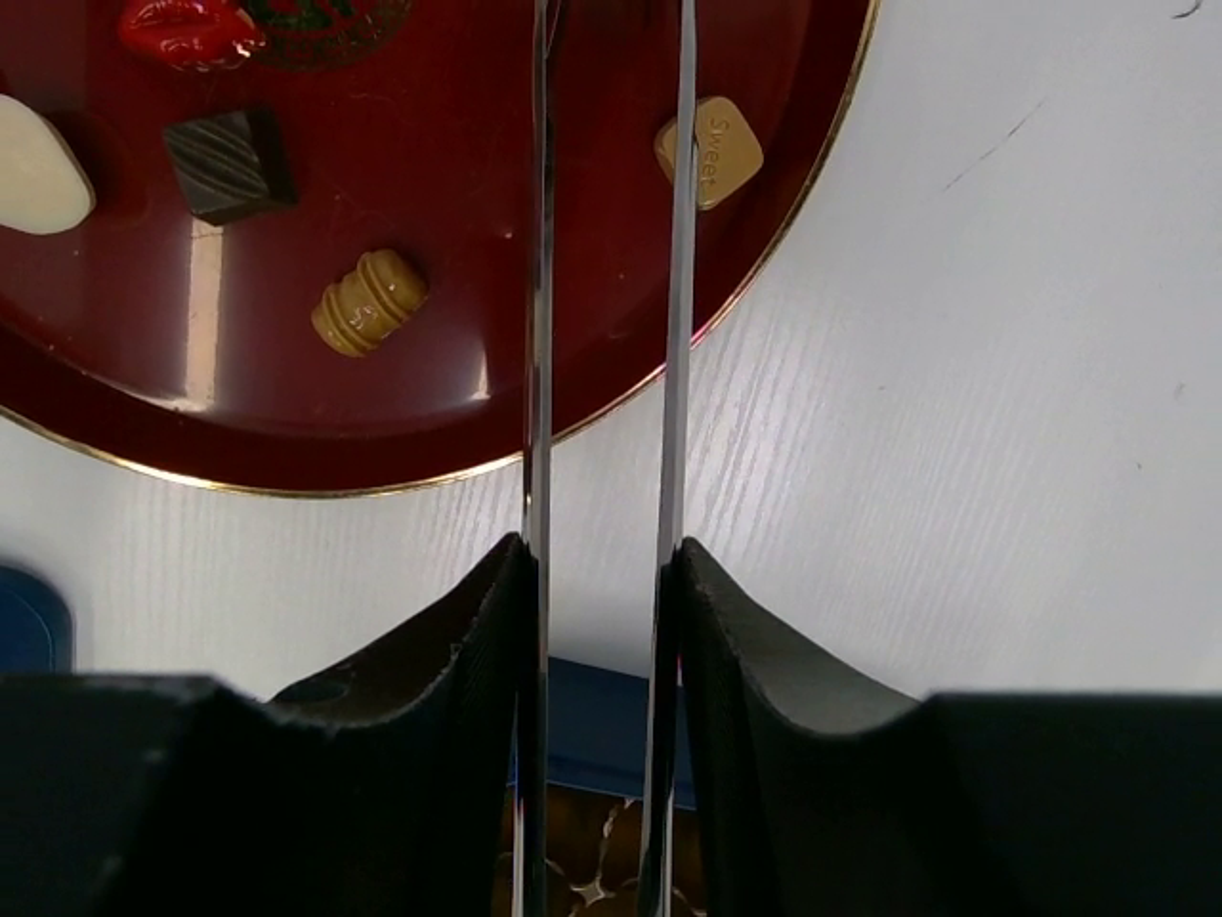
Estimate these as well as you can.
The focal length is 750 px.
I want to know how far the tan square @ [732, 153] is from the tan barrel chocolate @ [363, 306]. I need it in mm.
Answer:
111
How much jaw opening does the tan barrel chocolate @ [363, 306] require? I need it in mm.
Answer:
19
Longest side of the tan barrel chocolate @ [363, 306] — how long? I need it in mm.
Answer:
32
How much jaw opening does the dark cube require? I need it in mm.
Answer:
27
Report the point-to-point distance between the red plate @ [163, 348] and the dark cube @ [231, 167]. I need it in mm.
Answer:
63
